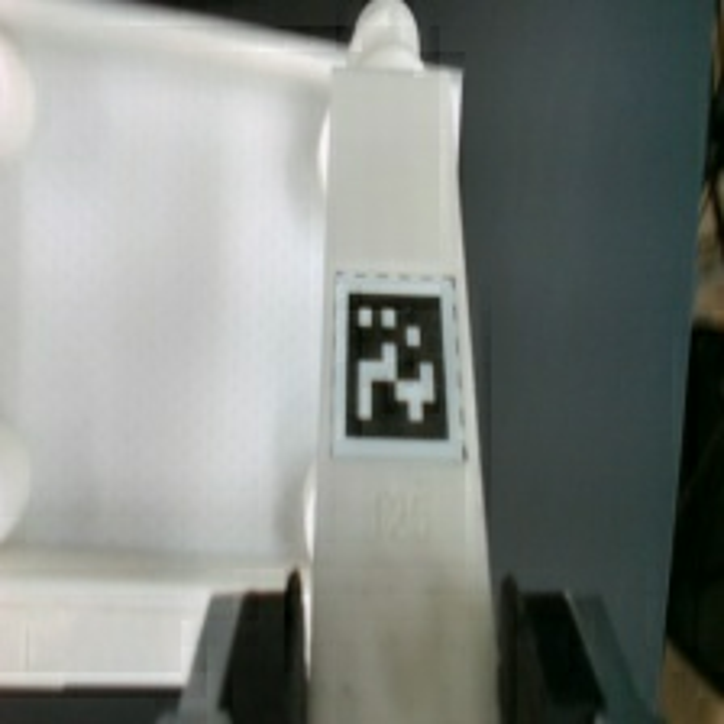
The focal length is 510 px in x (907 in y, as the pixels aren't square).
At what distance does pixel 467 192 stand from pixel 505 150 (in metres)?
0.025

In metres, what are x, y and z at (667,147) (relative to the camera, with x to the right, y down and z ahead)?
(0.169, -0.066, 0.289)

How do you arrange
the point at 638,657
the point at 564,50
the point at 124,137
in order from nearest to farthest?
the point at 124,137, the point at 564,50, the point at 638,657

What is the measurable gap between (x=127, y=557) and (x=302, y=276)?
0.375ft

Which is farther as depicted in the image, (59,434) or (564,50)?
(564,50)

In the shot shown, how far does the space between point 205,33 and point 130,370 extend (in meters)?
0.098

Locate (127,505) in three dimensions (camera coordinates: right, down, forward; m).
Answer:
(-0.118, 0.042, 0.253)

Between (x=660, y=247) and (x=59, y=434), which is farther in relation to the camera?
(x=660, y=247)

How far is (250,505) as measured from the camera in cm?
26.3

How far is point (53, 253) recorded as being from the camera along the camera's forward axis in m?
0.240

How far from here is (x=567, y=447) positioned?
292 mm

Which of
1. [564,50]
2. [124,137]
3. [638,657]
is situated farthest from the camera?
[638,657]

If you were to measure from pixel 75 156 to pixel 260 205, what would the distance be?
0.085m

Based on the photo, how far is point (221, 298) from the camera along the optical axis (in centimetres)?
25.4

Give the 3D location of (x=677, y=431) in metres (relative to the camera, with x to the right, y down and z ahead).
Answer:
(0.183, 0.025, 0.303)

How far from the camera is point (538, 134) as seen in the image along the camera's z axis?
276 mm

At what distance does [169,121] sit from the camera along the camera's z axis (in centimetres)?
24.5

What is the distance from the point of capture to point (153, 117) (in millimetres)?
243

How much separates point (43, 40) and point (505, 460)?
25.9 cm

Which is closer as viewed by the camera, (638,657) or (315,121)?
(315,121)

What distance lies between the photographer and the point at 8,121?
23.4cm

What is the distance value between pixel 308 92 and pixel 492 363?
128 millimetres

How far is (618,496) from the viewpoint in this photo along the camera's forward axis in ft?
0.983
